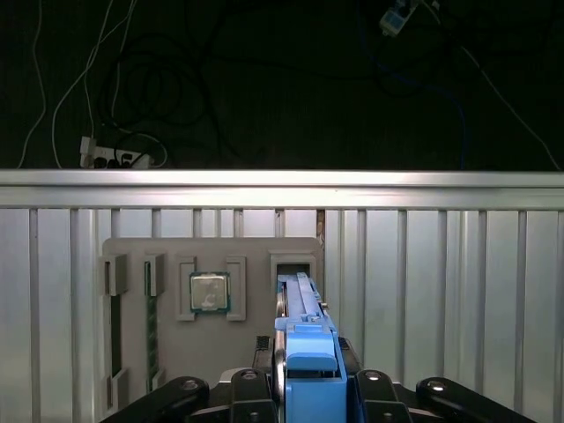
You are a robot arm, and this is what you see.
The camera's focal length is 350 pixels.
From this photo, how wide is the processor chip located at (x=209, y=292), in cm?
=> 3.5
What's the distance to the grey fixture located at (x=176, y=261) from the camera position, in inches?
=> 12.7
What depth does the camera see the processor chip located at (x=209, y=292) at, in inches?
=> 12.5
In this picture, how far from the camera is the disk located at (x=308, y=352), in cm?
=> 12.2
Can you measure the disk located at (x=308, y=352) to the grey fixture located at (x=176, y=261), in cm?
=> 22.7
